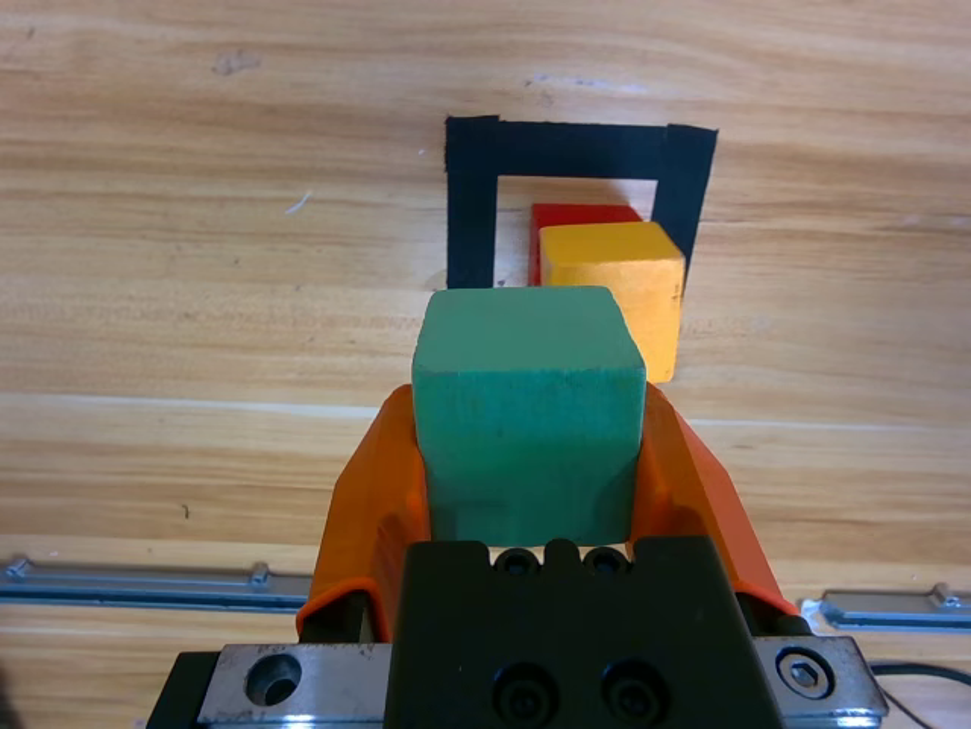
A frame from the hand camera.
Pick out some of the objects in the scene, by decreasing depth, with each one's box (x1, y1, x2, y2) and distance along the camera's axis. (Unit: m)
1. metal rail: [818, 583, 971, 632], 0.337 m
2. metal rail: [0, 557, 311, 614], 0.328 m
3. red cube: [528, 204, 642, 286], 0.228 m
4. black tape: [445, 115, 718, 289], 0.228 m
5. yellow cube: [540, 222, 684, 383], 0.166 m

